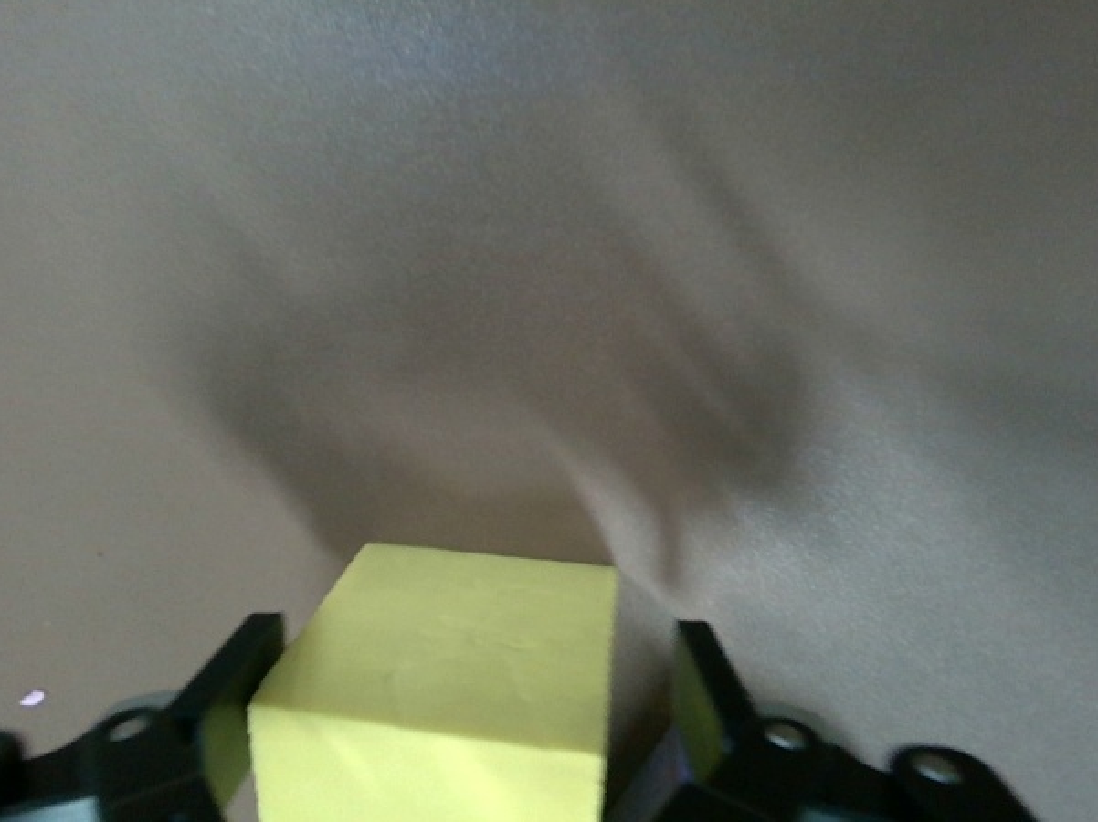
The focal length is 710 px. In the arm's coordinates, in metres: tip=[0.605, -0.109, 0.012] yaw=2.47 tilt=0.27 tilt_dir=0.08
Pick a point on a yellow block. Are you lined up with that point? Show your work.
Yellow block: at (439, 693)
Spot straight below the gripper: (480, 659)
Gap right in the picture ≈ 0.002 m
Gap up in the picture ≈ 0.017 m, after correcting for the viewing angle (in raw pixels, the point is below the landing spot)
Picture right, in the arm's axes = (cos(yaw), sin(yaw)) = (cos(2.47), sin(2.47)) = (-0.783, 0.622)
Picture up, in the arm's axes = (-sin(yaw), cos(yaw)) = (-0.622, -0.783)
Move = gap right × picture right + gap up × picture up = 0.002 × (-0.783, 0.622) + 0.017 × (-0.622, -0.783) = (-0.012, -0.012) m
New position = tip + move = (0.605, -0.109) + (-0.012, -0.012) = (0.593, -0.121) m
Length of the move = √((-0.012)² + (-0.012)²) = 0.017 m
Lined up (within 0.02 m)? 0.017 < 0.02, so yes
